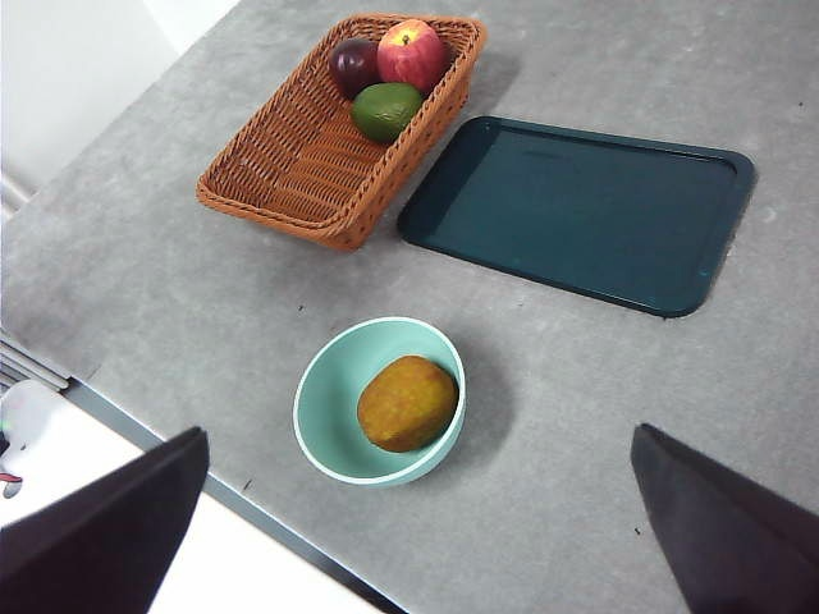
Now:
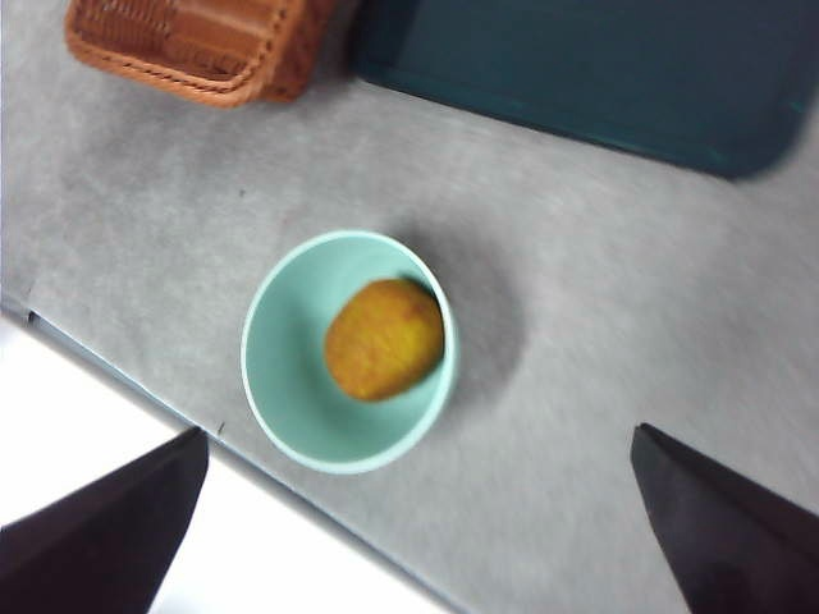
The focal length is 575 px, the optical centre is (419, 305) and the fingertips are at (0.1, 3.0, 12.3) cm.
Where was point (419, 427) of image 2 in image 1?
[426, 460]
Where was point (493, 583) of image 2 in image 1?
out of view
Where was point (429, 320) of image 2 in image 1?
[446, 384]
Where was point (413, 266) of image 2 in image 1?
[440, 345]
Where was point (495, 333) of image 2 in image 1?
[491, 411]
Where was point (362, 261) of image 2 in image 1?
[397, 346]
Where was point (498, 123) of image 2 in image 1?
[501, 273]
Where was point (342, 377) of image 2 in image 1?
[371, 423]
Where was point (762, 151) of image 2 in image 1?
[682, 300]
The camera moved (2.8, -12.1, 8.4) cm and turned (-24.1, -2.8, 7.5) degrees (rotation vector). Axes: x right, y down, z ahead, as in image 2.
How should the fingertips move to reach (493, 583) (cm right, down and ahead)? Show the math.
Match in image 1: out of view, so can't triangulate
Estimated depth ≈ 29.9 cm
Right of the camera = (x − centre x) × depth / focal length = (493 − 419) × 29.9 / 575 = 3.8 cm
Down from the camera = (y − centre y) × depth / focal length = (583 − 305) × 29.9 / 575 = 14.5 cm
From the fingertips = (right, down, depth) − fingertips = (3.8, 14.5, 29.9) − (0.1, 3.0, 12.3) = (3.7, 11.5, 17.6) cm
Between the fingers? no
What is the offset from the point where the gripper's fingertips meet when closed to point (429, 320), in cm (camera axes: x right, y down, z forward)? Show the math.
Match in image 1: (446, 384)
Lens distortion: small
Without the rotation = (446, 384) rotated by (24.1, 2.8, -7.5) degrees = (470, 131)
Disparity in y = 131 − 320 = -189 px
Pixels from centre = 131 − 305 = -174 px
Depth = (focal length × move down − pixels from centre × move ahead) / disparity = (575 × (-12.1) − (-174) × 8.4) / (-189) = (-6957.5 − (-1461.6)) / (-189) = -5495.9 / (-189) = 29.1 cm
Right of the camera = (x − centre x) × depth / focal length = (429 − 419) × 29.1 / 575 = 0.5 cm
Down from the camera = (y − centre y) × depth / focal length = (320 − 305) × 29.1 / 575 = 0.8 cm
From the fingertips = (right, down, depth) − fingertips = (0.5, 0.8, 29.1) − (0.1, 3.0, 12.3) = (0.4, -2.2, 16.8) cm
Between the fingers? no
